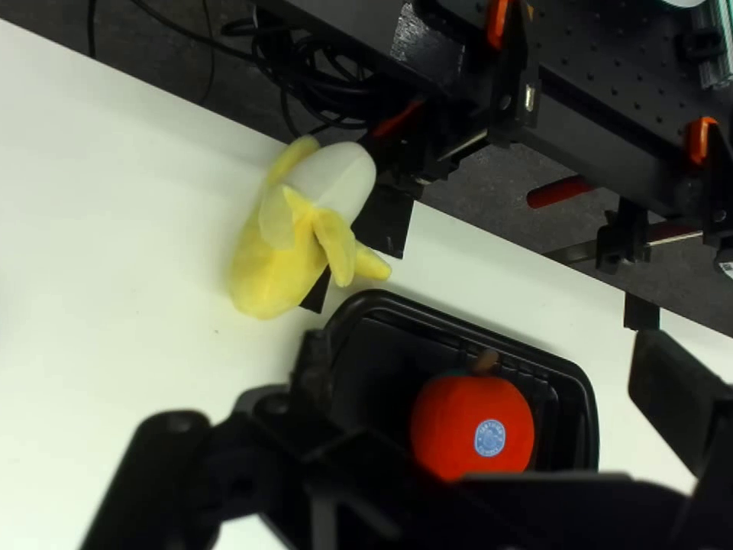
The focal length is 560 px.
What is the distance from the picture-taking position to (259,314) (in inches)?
13.01

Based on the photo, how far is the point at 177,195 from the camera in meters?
0.34

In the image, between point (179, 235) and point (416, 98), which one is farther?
point (416, 98)

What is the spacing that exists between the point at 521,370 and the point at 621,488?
13.61 inches

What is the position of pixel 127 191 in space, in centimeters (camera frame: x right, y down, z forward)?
(-14.0, -4.9, 32.9)

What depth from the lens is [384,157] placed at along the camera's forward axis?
40.8cm

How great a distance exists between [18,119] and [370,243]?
0.729 feet

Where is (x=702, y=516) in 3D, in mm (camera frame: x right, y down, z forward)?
(46, 33, 76)

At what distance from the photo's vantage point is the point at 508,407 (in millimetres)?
344

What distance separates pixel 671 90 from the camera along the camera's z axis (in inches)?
17.25

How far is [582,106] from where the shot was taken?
0.40 meters

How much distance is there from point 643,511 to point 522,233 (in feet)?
5.02

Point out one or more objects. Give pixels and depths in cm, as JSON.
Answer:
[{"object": "peeled banana plush", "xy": [299, 234], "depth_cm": 30.4}]

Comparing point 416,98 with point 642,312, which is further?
point 642,312

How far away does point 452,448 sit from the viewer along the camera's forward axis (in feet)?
1.09

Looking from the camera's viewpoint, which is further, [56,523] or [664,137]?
[664,137]

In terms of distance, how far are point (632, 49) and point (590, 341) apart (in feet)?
0.78

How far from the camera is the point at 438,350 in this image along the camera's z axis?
404mm
